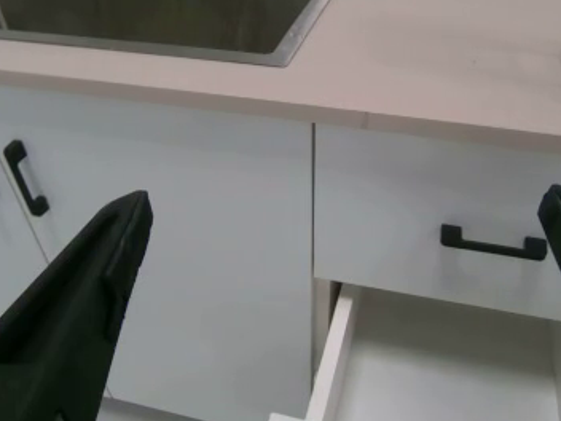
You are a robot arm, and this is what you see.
Operator: In this picture, how far from the camera is the pulled-out white drawer near 442,407 (cm)? Digits only.
Robot: 67.7
Operator: What's the depth of pixel 469,220 in this frame (cm)? Digits only.
Robot: 51.9
Operator: How much distance separates the camera from pixel 400,112 (cm)? Digits only.
Robot: 45.6
Operator: Estimate the camera's range to pixel 196,176. I need it in cm. Digits only.
Robot: 57.8
Operator: What distance is pixel 381,201 from the camera at (cm)? Digits only.
Robot: 53.2
Operator: What is the distance between the camera and pixel 410,386 (cm)? Digits only.
Robot: 70.0
